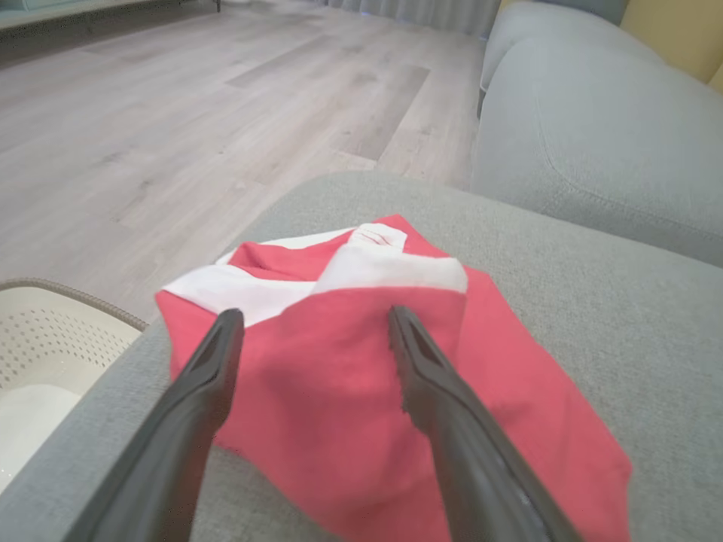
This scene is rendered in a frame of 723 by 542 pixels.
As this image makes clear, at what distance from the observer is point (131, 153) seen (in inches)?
38.20

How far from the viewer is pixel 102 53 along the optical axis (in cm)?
152.9

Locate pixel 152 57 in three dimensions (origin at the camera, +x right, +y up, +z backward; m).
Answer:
(-0.941, 0.972, -1.574)

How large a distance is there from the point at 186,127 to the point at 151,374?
3.895 ft

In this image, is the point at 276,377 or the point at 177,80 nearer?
the point at 276,377

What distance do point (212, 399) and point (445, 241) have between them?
0.734 feet

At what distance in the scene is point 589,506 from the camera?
0.116 m

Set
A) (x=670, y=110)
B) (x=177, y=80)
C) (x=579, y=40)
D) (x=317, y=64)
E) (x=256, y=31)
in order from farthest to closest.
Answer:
(x=256, y=31) → (x=317, y=64) → (x=177, y=80) → (x=579, y=40) → (x=670, y=110)

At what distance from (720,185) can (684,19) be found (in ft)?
4.818

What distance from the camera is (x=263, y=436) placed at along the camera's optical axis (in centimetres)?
10.6

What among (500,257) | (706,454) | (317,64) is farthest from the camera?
(317,64)

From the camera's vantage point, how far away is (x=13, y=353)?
44.2 cm

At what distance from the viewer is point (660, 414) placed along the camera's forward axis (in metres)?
0.185

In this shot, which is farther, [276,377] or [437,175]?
[437,175]

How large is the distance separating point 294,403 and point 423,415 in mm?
38

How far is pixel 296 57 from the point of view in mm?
1878

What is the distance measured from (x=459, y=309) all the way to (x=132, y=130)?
1279mm

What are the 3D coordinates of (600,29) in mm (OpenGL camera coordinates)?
(915, 928, -1521)

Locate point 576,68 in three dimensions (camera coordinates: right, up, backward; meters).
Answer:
(0.456, 0.433, -0.846)

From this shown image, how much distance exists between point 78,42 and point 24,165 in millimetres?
1215

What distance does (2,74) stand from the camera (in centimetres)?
123.9

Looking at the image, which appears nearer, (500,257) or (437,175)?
(500,257)

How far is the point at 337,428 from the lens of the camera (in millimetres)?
98
